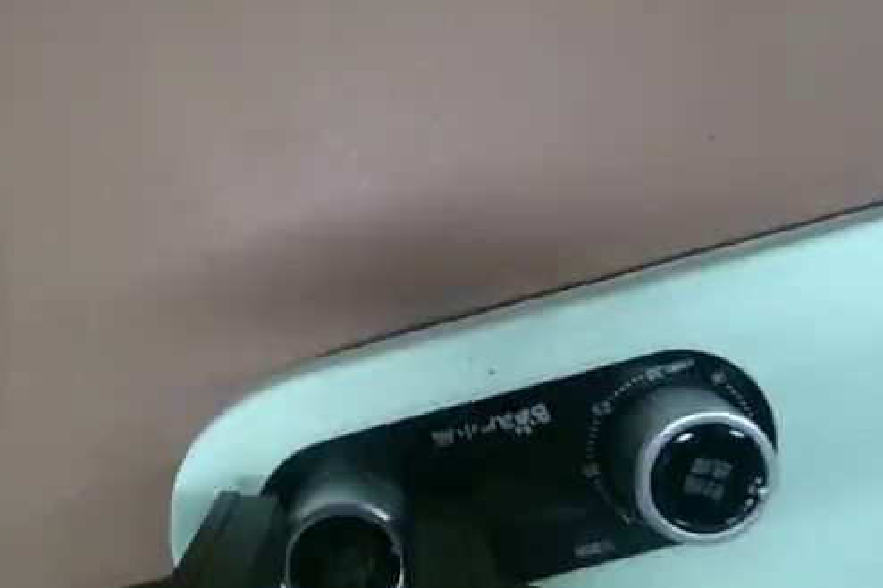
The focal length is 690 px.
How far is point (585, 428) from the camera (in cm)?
17.3
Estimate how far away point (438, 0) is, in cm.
21.4
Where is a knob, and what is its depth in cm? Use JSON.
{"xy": [690, 465], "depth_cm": 15.3}
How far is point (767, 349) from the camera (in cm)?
16.9
